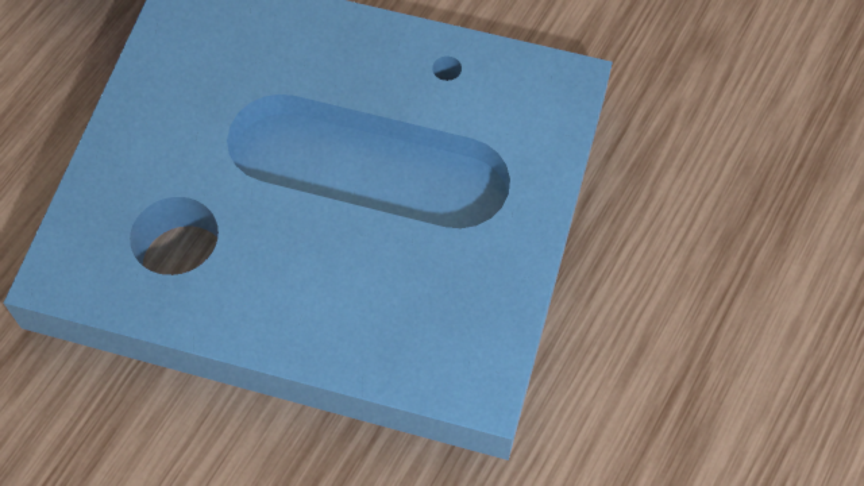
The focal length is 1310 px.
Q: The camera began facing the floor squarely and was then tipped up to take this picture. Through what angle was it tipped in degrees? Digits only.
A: 27
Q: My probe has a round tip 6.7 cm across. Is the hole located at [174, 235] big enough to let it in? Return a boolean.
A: False
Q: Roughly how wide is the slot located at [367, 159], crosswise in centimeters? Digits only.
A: 4.1
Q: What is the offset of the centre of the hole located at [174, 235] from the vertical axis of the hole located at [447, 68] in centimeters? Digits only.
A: 13.0
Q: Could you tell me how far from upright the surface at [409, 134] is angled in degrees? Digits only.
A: 1
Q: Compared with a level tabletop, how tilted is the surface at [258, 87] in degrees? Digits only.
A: 0
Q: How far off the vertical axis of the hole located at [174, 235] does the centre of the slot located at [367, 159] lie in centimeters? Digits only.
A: 8.1
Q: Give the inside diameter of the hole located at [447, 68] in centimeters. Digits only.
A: 1.2
